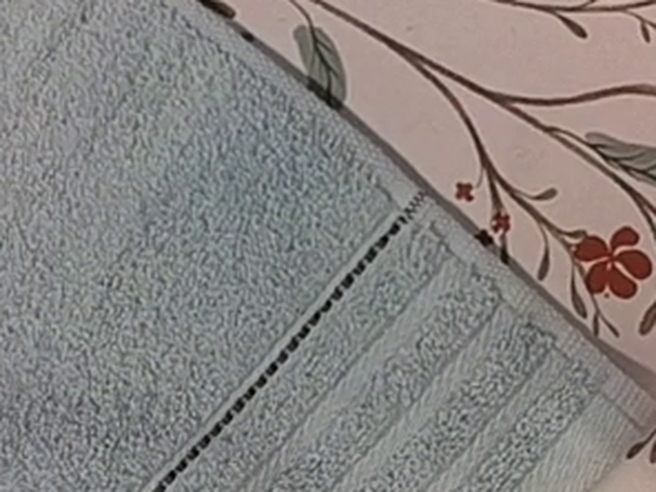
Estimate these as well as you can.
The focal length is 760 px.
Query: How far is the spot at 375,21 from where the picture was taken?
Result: 15.8 cm
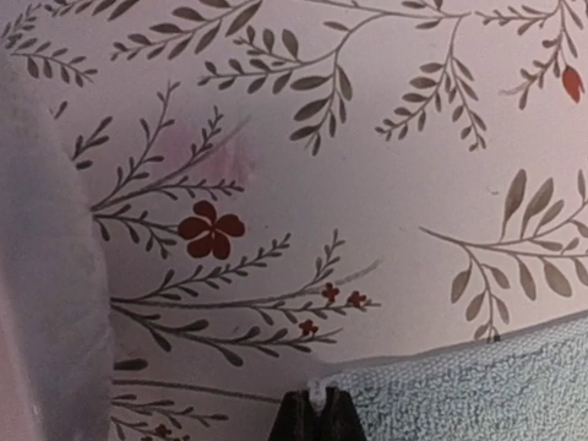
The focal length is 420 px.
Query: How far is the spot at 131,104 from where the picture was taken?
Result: 9.6 cm
